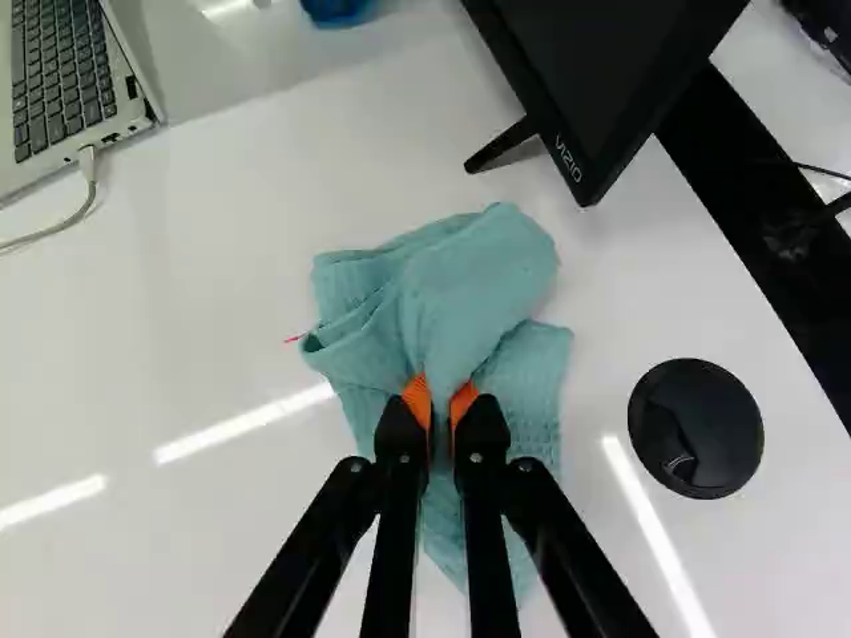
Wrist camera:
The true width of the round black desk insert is 91 mm.
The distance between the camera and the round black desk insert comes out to 207 mm.
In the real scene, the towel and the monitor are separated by 121 mm, point to point.
